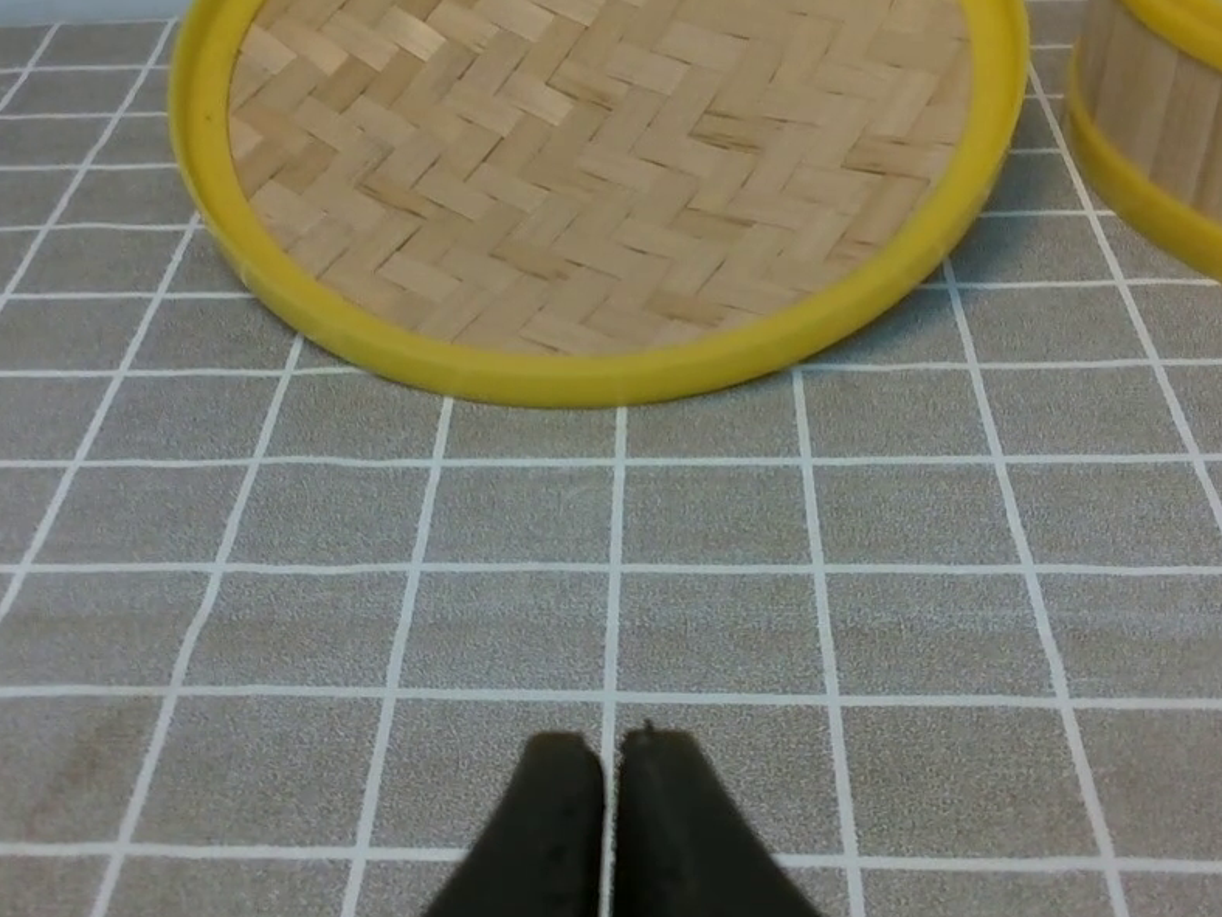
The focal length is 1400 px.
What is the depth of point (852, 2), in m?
0.43
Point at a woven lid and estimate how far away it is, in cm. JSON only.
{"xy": [600, 141], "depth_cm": 40.6}
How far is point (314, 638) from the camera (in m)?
0.30
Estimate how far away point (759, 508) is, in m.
0.32
